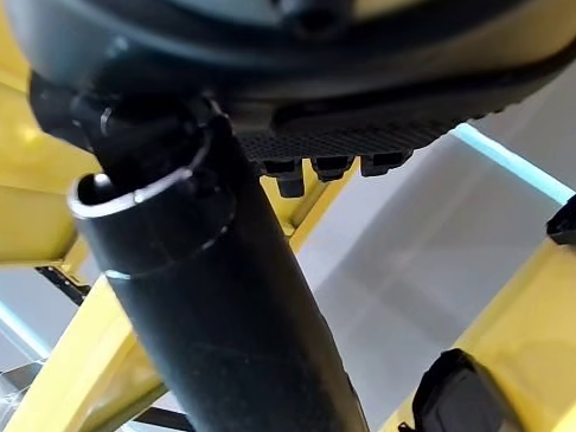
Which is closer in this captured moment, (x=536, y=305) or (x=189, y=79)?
(x=189, y=79)

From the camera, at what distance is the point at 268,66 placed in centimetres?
5.3

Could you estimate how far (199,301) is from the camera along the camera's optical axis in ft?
0.21

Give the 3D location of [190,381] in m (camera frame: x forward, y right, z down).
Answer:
(0.069, -0.020, 0.033)

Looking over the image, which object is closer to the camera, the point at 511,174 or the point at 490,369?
the point at 490,369

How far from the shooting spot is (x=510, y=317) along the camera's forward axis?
0.51 m

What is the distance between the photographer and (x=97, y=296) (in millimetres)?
292

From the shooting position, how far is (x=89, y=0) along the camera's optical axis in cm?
4.7

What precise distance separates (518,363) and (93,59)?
523 mm

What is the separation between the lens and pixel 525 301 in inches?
20.05

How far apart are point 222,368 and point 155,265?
2.4 centimetres

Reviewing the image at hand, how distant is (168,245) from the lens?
0.06 metres

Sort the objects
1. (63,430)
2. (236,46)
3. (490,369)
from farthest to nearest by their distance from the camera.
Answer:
(490,369) → (63,430) → (236,46)

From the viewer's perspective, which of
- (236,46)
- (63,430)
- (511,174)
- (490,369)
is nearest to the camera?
(236,46)

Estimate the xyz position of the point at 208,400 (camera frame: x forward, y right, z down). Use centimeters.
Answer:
(7.0, -1.6, 3.8)

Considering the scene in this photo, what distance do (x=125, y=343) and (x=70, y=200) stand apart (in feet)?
0.88

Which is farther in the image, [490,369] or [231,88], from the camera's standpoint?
[490,369]

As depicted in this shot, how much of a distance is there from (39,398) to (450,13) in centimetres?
39.5

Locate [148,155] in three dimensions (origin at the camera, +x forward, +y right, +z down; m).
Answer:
(0.059, -0.023, -0.010)

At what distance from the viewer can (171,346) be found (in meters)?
0.07

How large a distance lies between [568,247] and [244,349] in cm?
61.2

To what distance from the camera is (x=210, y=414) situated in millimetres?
71

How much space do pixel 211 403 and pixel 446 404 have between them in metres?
0.51
